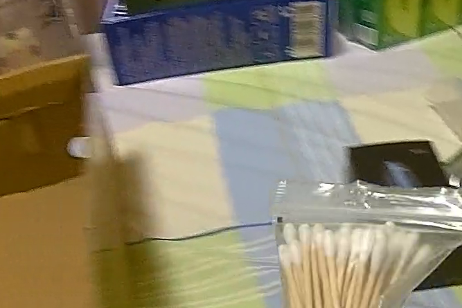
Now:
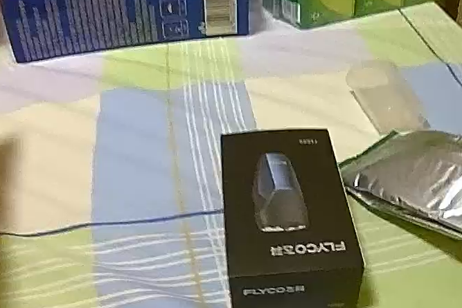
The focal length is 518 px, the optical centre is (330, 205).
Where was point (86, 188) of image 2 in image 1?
[223, 196]
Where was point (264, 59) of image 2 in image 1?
[350, 79]
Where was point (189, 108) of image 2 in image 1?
[296, 124]
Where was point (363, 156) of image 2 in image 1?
[454, 161]
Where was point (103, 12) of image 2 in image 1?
[201, 38]
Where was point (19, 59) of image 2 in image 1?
[120, 82]
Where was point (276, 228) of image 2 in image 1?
hidden
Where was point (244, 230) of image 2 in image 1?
hidden
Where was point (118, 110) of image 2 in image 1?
[233, 127]
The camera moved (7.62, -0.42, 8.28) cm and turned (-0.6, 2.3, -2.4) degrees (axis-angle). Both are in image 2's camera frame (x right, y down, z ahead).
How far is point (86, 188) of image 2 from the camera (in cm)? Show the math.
In image 1: (223, 196)
Lens distortion: too large to triangulate
Depth by eye ≈ 37.4 cm
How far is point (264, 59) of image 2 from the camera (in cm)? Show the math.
In image 1: (350, 79)
Lens distortion: too large to triangulate
Depth by eye ≈ 52.6 cm
